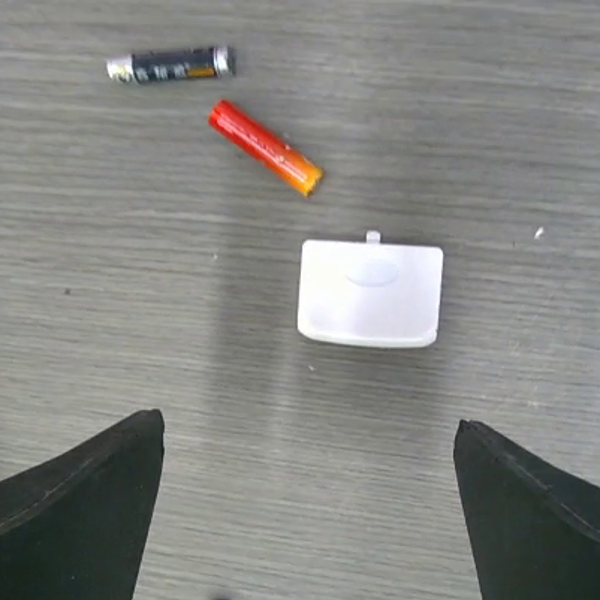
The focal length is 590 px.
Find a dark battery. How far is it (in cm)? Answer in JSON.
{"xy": [201, 63], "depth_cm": 19.2}
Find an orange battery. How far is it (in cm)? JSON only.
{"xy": [228, 118], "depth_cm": 19.3}
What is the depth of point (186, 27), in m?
0.199
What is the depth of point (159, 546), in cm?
23.4
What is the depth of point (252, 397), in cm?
21.9
